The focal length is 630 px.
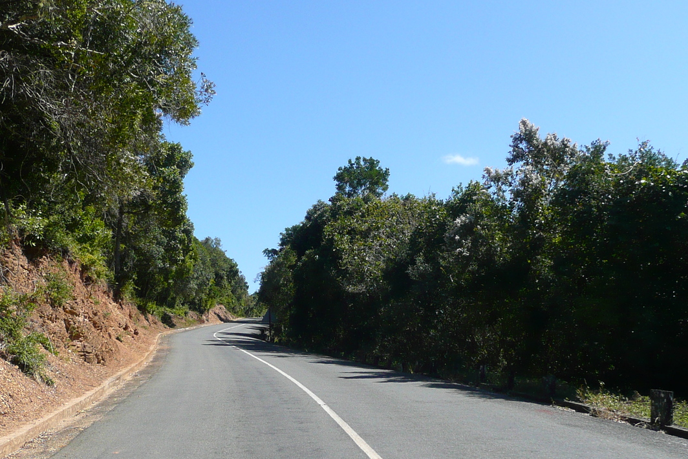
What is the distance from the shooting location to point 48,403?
1118 cm

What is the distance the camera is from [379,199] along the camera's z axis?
149 feet

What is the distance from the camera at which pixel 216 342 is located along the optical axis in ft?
147

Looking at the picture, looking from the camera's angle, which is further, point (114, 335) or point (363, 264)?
point (363, 264)

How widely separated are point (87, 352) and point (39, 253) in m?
3.04

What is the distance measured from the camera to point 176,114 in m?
14.6

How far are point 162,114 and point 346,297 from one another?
27291 mm

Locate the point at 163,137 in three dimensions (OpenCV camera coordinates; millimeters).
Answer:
(-4666, -2367, 16209)

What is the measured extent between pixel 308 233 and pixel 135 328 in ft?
68.5

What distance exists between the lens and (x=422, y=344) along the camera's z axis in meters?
28.1

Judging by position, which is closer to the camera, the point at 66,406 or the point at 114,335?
the point at 66,406

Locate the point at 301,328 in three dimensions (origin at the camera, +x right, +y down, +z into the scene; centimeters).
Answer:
(-359, 833, 5269)

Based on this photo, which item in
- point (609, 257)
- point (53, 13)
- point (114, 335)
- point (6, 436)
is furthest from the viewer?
point (114, 335)

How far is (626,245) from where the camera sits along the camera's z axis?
16.0 m

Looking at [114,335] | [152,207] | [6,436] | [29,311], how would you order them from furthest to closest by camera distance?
[152,207] → [114,335] → [29,311] → [6,436]

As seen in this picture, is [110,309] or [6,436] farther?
[110,309]

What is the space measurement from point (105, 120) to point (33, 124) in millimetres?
1405

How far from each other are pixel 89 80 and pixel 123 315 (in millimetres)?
24312

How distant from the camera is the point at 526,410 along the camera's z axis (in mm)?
12029

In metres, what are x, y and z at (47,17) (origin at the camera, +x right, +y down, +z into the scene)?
(-5.04, -3.60, 10.70)

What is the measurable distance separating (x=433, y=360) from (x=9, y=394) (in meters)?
18.3

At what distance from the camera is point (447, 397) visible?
14.1 meters

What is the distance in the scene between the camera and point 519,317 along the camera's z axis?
20378 millimetres
